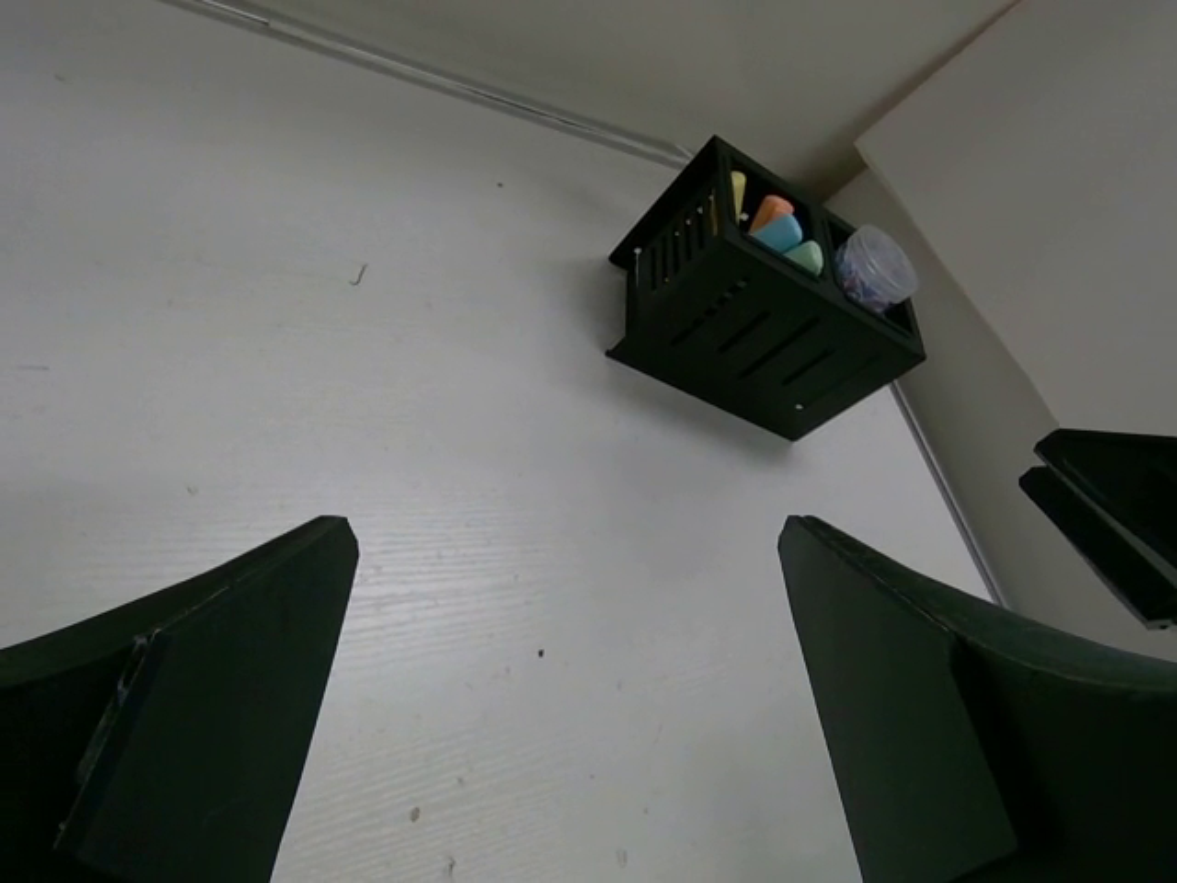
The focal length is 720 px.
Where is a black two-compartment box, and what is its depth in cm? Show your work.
Location: (758, 335)
Endpoints: (637, 224), (870, 392)
Span in pixels = √((870 − 637)² + (392 − 224)²) = 287 px
Real span ≈ 21.6 cm
Distance = focal length × real span ÷ span in pixels = 720 × 21.6 ÷ 287 = 54.2 cm
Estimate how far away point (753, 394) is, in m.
0.548
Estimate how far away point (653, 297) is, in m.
0.496
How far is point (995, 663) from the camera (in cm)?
7.2
